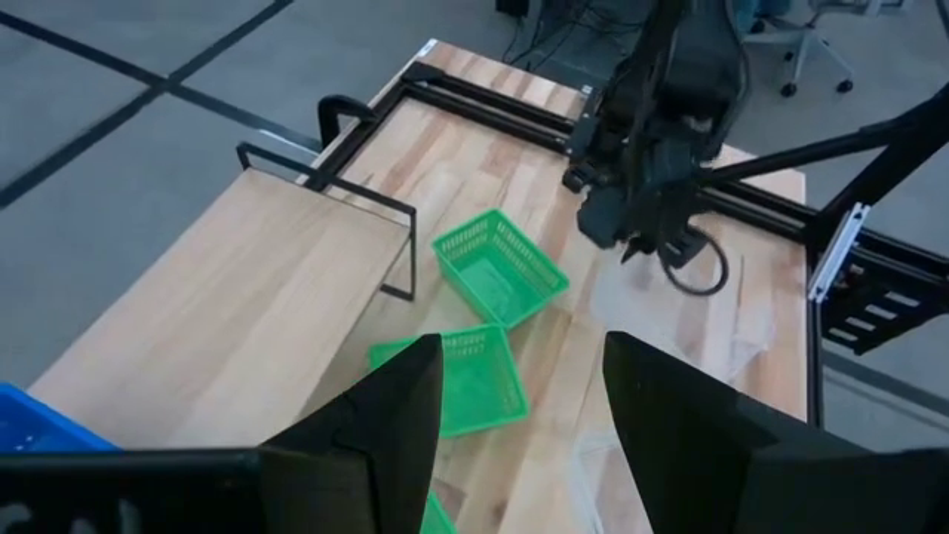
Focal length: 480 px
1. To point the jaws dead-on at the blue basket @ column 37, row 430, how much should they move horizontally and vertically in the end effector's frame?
12.4 in to the left, then 6.3 in down.
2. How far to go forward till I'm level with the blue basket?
6.8 in.
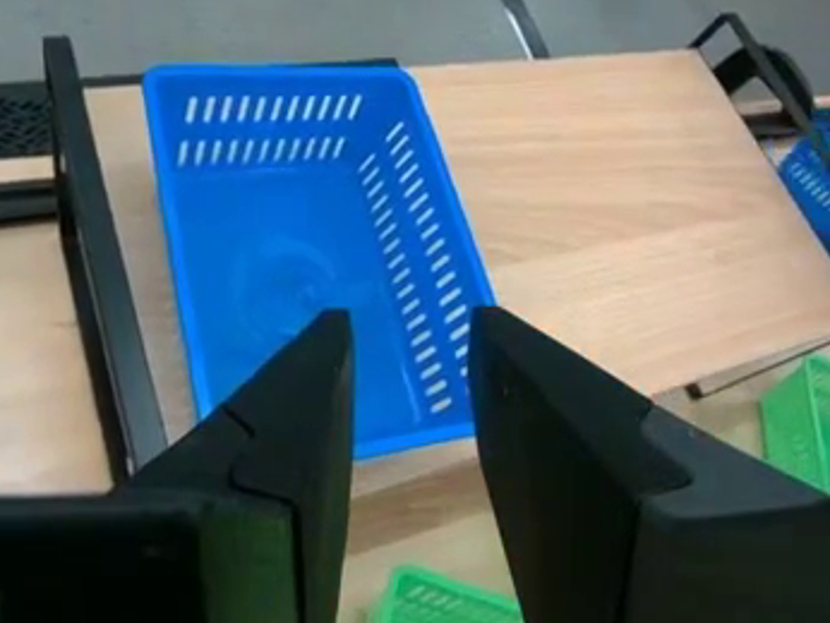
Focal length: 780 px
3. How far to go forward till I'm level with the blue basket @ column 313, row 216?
8.5 in.
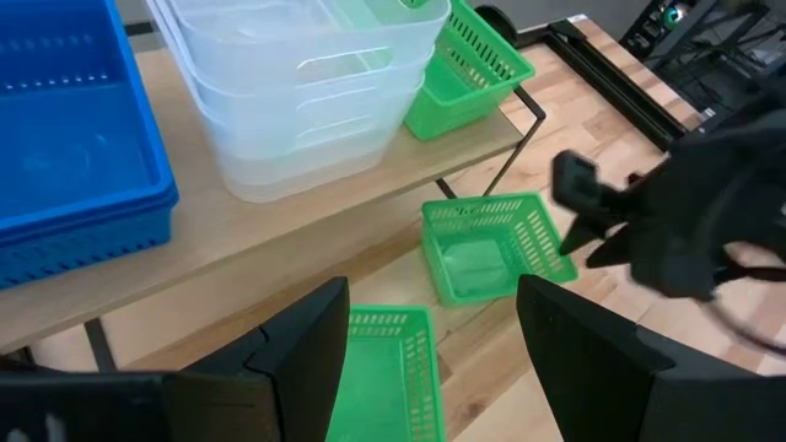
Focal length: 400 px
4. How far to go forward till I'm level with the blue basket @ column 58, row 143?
5.7 in.
